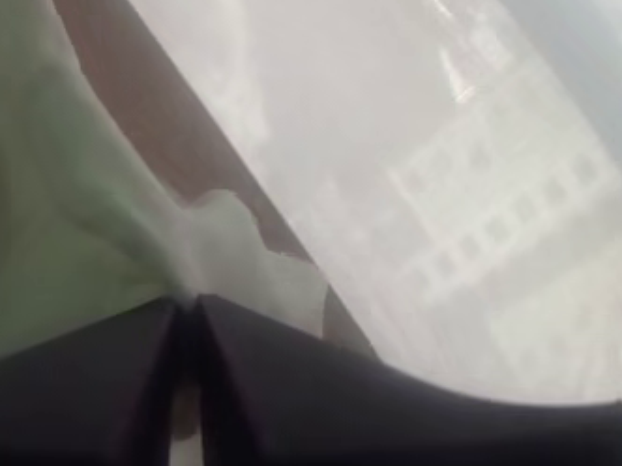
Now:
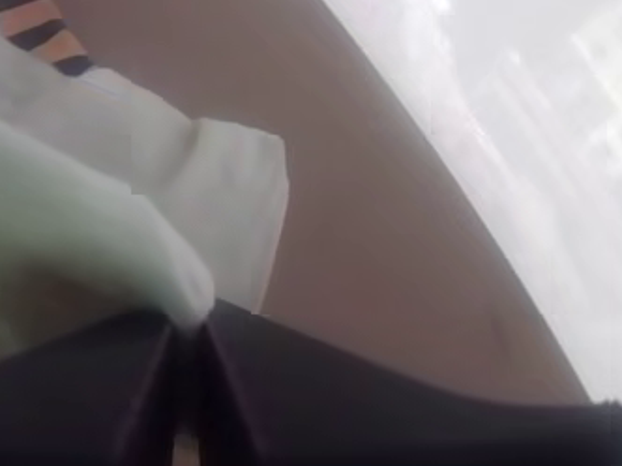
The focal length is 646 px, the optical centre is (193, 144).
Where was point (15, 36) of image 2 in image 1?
out of view
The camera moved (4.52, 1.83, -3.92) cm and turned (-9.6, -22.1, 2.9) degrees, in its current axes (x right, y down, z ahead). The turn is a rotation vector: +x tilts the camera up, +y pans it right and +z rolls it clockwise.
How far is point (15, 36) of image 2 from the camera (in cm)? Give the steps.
Match in image 1: out of view, so can't triangulate
Depth ≈ 31.9 cm
